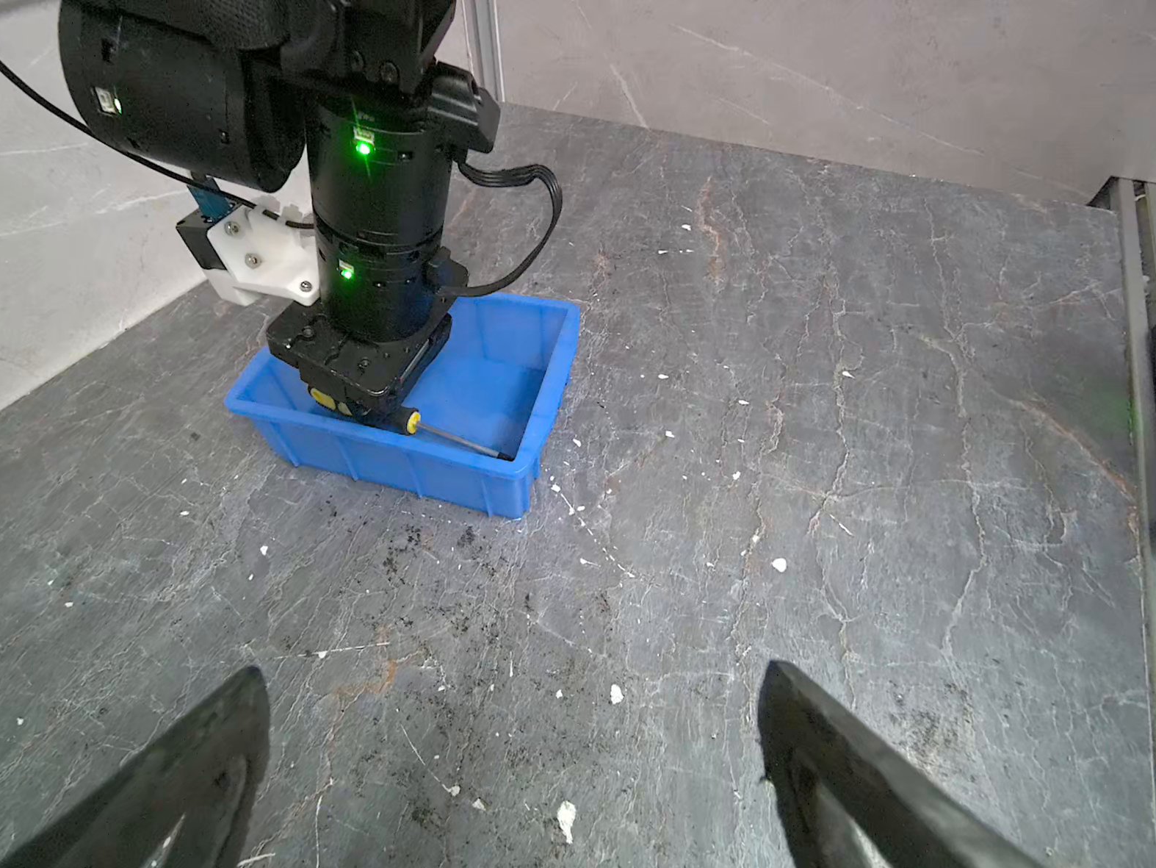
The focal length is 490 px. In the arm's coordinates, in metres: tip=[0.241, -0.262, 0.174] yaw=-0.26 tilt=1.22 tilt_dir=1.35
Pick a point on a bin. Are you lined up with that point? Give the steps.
Bin: pixel (406, 470)
Going straight down, the gripper lands at: (557, 825)
Error right in the picture ≈ -0.076 m
Error up in the picture ≈ 0.159 m
Picture right, in the arm's axes = (cos(yaw), sin(yaw)) = (cos(-0.26), sin(-0.26)) = (0.966, -0.257)
Picture up, in the arm's axes = (-sin(yaw), cos(yaw)) = (0.257, 0.966)
Move = error right × picture right + error up × picture up = -0.076 × (0.966, -0.257) + 0.159 × (0.257, 0.966) = (-0.033, 0.173) m
Target = tip + move = (0.241, -0.262) + (-0.033, 0.173) = (0.208, -0.089) m
Length of the move = √((-0.033)² + 0.173²) = 0.176 m
Lined up (within 0.02 m)? 0.176 ≥ 0.02, so no
